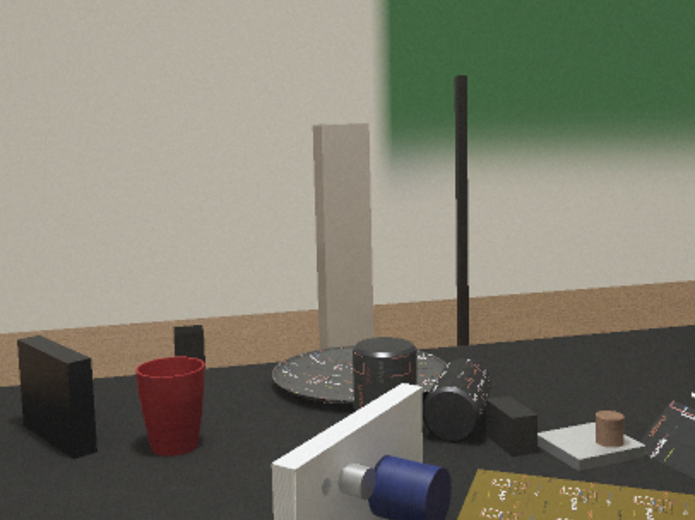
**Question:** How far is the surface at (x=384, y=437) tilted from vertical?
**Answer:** 0°.

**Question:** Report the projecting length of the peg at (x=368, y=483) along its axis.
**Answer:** 2 centimeters.

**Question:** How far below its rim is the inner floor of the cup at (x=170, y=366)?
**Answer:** 9 centimeters.

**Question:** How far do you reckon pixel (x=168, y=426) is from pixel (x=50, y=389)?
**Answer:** 15 centimeters.

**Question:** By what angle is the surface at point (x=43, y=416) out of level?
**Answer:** 90°.

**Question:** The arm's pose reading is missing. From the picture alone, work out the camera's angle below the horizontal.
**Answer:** 10°.

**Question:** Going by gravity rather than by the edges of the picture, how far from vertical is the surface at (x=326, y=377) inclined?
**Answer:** 90°.

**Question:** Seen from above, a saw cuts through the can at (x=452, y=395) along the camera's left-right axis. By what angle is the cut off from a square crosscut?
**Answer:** 17°.

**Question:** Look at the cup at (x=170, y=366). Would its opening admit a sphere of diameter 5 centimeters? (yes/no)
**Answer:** Yes.

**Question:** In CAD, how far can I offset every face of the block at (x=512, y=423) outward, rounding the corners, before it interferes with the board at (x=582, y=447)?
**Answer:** 1 centimeter.

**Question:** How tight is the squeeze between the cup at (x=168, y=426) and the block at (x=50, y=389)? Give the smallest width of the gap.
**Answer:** 5 centimeters.

